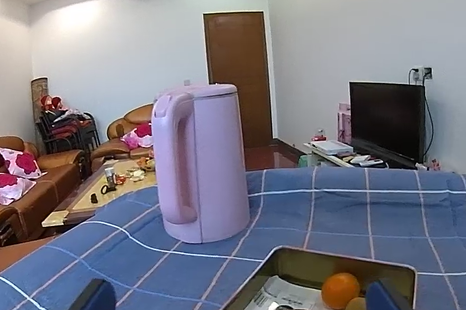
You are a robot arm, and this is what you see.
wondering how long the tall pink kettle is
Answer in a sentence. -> My estimate is 0.214 m.
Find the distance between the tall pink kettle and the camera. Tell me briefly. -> 0.382 m.
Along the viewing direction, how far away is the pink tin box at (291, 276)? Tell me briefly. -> Depth: 0.326 m.
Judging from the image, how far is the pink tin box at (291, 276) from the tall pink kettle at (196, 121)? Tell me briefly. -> Best guess: 0.221 m.
